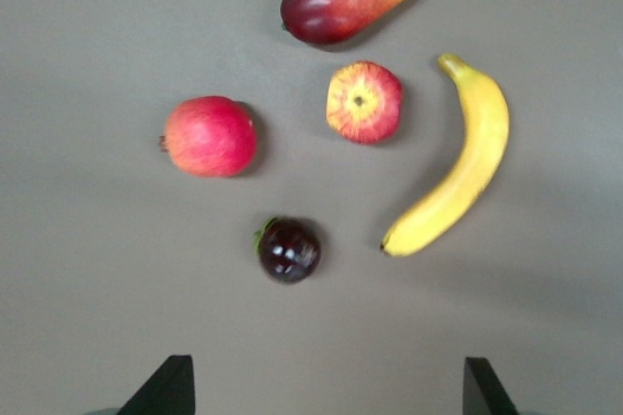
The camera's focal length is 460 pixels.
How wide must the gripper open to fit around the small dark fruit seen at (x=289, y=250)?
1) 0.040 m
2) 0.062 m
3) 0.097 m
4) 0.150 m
2) 0.062 m
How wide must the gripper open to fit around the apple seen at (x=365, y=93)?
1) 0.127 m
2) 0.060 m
2) 0.060 m
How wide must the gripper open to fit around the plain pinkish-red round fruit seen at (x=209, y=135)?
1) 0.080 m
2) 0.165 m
1) 0.080 m
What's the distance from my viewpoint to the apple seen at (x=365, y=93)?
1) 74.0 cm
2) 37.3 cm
2) 37.3 cm
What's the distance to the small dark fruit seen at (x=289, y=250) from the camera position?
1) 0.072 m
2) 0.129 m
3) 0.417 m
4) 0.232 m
3) 0.417 m
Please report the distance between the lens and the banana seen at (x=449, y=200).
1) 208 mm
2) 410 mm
2) 410 mm
